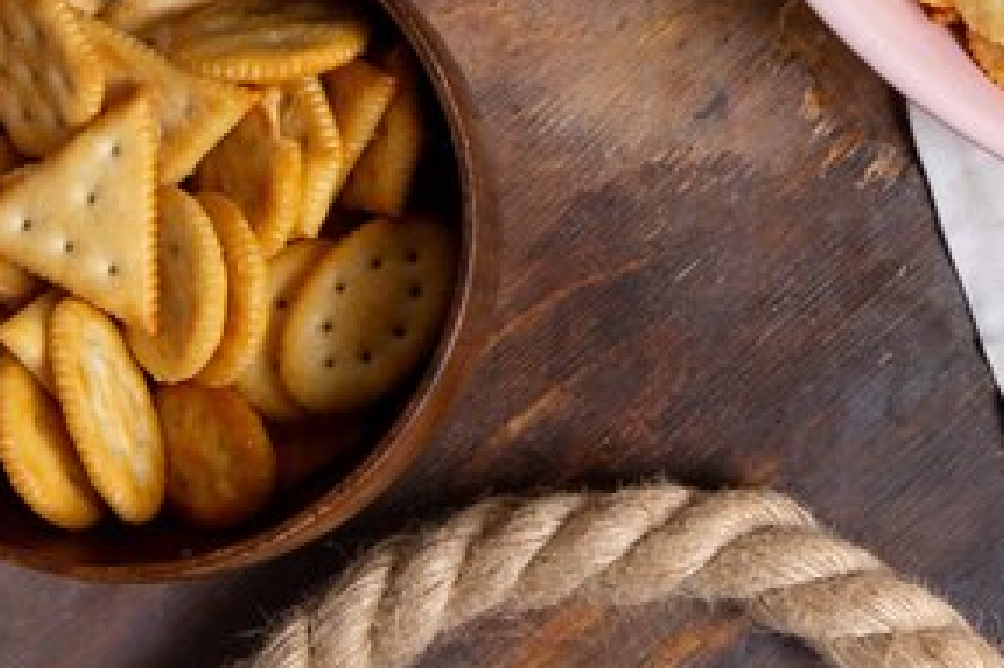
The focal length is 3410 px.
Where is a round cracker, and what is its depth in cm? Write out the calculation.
Position in the image: (264, 36)
Opposite edges: (148, 40), (369, 33)
Span in pixels = √((369 − 148)² + (40 − 33)²) = 221 px
Physical span ≈ 3.9 cm
Distance from the camera = focal length × physical span ÷ span in pixels = 3410 × 3.9 ÷ 221 = 60.2 cm
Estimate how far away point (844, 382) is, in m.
0.65
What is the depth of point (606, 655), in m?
0.65
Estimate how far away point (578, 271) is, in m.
0.65
